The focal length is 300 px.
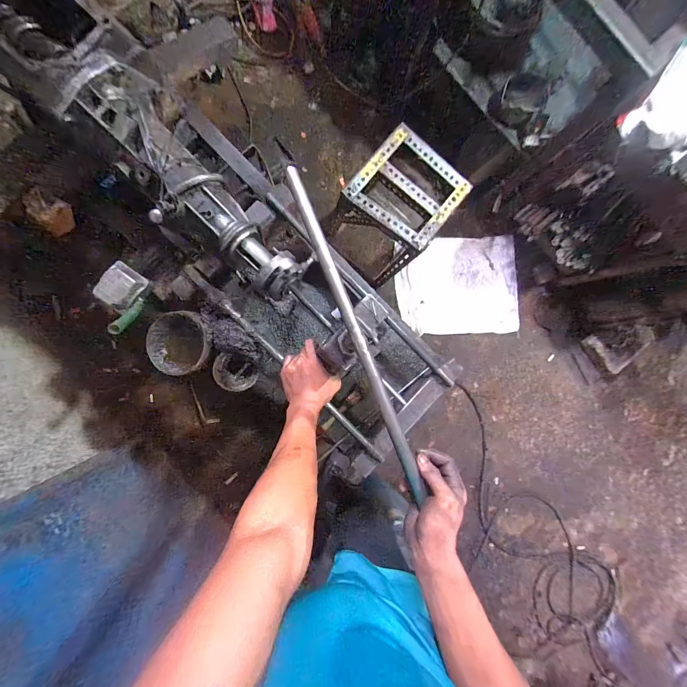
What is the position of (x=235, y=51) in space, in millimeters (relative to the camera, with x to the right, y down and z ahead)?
(-453, -1228, 1247)

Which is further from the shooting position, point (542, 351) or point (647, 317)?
point (542, 351)

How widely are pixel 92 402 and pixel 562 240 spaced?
188.7cm

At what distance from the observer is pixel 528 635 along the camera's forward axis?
1311 mm

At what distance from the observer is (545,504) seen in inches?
54.36

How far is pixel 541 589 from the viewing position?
4.505 ft

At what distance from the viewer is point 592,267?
3.786ft

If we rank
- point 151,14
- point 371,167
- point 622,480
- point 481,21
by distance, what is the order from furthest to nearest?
point 622,480
point 151,14
point 481,21
point 371,167

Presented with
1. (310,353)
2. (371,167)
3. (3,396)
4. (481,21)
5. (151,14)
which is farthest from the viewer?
(151,14)

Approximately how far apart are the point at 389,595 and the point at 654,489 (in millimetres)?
1794

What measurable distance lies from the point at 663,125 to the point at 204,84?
4.901 ft

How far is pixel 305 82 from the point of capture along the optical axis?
1.315 m

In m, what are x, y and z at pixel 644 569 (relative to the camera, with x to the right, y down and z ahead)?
(1.446, 1.087, 1.426)

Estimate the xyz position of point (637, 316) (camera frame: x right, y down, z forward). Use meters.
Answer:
(1.104, -0.101, 1.113)

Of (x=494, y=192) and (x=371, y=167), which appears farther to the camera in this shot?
(x=494, y=192)

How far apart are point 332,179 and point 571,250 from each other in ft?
3.393

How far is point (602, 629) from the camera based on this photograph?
1422 mm

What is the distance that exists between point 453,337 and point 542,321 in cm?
48.7

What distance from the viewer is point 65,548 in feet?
2.253

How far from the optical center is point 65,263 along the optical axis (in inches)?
45.06

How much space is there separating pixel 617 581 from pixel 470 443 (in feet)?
3.345

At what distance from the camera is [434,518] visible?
0.349 metres

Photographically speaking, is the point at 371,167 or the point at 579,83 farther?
the point at 579,83
